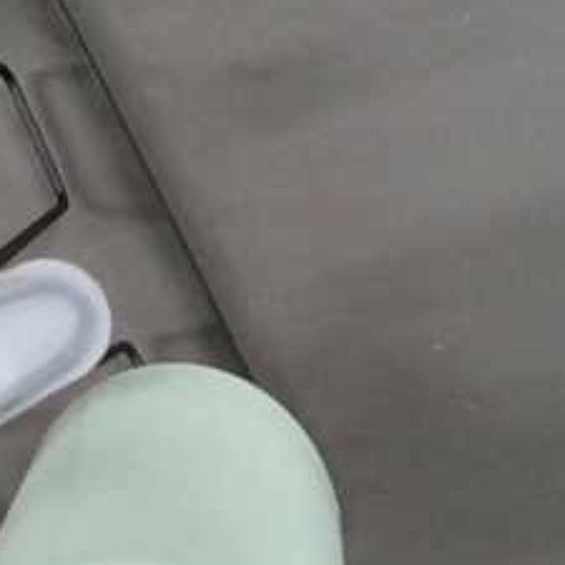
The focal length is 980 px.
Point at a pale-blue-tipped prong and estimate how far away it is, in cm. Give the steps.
Position in the image: (18, 337)
Opposite edges: (0, 275), (60, 391)
Size in the image = √((60 − 0)² + (391 − 275)²) = 131 px
Real size ≈ 1.9 cm
Depth = focal length × real size ÷ size in the image = 980 × 1.9 ÷ 131 = 14.2 cm
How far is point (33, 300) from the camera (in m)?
0.143
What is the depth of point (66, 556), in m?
0.129
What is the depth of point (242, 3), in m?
0.277
